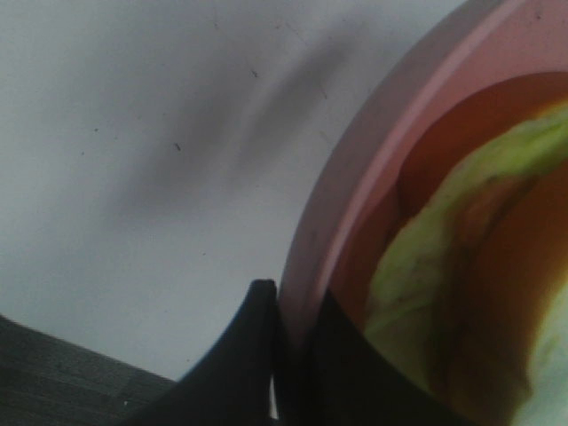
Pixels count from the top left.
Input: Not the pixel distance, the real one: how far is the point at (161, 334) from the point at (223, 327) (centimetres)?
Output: 3.6 cm.
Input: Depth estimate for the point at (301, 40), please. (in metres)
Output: 0.231 m.
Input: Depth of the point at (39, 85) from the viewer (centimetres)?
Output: 18.2 cm.
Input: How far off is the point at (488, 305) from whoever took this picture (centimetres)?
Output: 10.2 cm.
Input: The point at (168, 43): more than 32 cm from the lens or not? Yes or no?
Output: No.
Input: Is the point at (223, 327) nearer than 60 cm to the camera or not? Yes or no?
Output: Yes.
